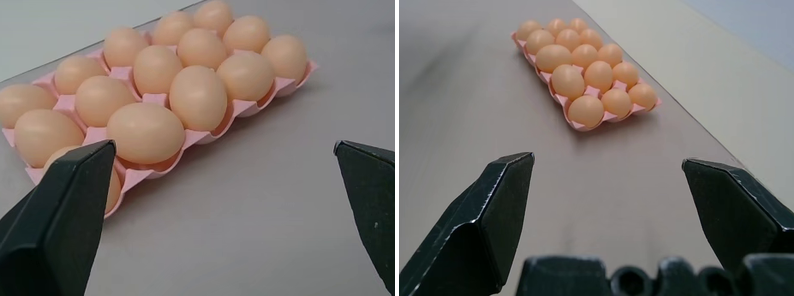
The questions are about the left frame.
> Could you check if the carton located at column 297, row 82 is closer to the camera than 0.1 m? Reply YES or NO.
NO
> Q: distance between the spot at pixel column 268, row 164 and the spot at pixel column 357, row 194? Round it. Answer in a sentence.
Going straight from the spot at pixel column 268, row 164 to the spot at pixel column 357, row 194 covers 0.15 m.
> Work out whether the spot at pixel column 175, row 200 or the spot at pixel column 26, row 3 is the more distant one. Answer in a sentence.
Comparing the spot at pixel column 175, row 200 with the spot at pixel column 26, row 3, the object at greater depth is the spot at pixel column 26, row 3.
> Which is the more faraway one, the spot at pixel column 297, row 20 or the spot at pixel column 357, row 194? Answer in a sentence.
Comparing the spot at pixel column 357, row 194 and the spot at pixel column 297, row 20, the more distant object is the spot at pixel column 297, row 20.
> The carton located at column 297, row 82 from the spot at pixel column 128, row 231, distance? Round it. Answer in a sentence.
The vector from the carton located at column 297, row 82 to the spot at pixel column 128, row 231 has a length of 0.17 m.
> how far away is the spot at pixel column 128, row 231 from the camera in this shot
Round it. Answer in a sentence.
The range from the camera to the spot at pixel column 128, row 231 is 0.21 m.
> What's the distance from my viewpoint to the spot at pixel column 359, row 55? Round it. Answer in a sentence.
Along the camera's viewing axis, the spot at pixel column 359, row 55 is 0.32 m out.
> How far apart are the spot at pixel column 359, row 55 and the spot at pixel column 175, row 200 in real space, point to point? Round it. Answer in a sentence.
The spot at pixel column 175, row 200 lies at a distance from the spot at pixel column 359, row 55 of about 0.23 m.
